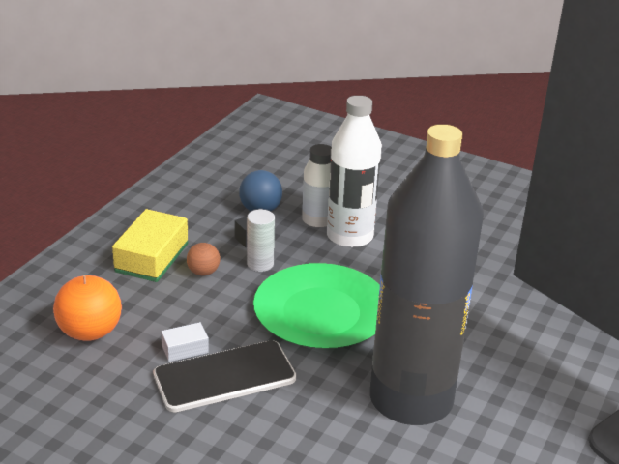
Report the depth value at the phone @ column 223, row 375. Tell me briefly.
The phone @ column 223, row 375 sits about 1.071 m away.

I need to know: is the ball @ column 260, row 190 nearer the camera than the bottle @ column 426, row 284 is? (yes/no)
no

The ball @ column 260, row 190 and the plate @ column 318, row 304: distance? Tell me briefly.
Just about 0.199 m.

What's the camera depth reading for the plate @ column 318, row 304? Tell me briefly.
1.183 m or so.

